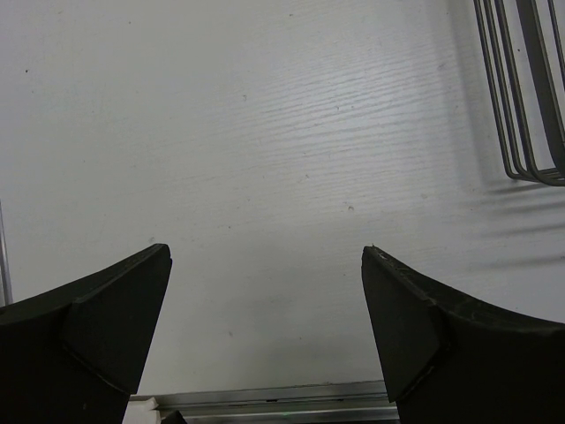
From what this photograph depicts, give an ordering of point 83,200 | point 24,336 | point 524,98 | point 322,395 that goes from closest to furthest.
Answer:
point 24,336, point 524,98, point 322,395, point 83,200

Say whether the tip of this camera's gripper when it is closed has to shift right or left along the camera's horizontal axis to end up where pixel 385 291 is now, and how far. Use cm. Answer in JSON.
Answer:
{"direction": "right", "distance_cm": 4.2}

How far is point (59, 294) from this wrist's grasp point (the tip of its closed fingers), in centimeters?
7.8

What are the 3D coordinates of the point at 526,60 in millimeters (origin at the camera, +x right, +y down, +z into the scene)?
(175, -108, 239)

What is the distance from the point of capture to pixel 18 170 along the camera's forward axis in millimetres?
332

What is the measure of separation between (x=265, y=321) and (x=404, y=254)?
12.1 cm

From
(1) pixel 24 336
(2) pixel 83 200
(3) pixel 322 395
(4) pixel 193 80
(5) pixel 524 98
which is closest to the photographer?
(1) pixel 24 336

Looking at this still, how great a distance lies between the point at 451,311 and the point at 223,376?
0.25m

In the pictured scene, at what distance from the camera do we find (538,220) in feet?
0.78

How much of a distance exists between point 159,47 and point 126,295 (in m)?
0.26

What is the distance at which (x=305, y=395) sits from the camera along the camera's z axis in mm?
274

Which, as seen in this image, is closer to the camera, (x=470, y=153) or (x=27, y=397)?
(x=27, y=397)

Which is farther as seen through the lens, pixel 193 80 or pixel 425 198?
pixel 193 80

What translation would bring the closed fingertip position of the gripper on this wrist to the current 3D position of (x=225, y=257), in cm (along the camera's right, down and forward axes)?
(-3.6, 1.8, 13.7)

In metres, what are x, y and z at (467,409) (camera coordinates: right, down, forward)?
(0.039, 0.039, 0.069)

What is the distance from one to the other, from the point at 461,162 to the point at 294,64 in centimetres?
14.6

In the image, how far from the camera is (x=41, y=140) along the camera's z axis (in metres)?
0.33

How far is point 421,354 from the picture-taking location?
0.285 ft

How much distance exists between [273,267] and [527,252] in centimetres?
18.3

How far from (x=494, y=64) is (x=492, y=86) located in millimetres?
15

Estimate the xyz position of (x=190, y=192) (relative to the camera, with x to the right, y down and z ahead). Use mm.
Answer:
(-72, -20, 293)

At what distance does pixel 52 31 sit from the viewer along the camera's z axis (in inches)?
12.70

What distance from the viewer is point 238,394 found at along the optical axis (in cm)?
28.6

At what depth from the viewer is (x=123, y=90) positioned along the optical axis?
1.006ft

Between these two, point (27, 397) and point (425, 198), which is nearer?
point (27, 397)

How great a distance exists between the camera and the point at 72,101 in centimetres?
31.8

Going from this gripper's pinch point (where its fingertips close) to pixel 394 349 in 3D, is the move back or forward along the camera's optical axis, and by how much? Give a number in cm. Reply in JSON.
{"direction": "back", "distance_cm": 4.2}
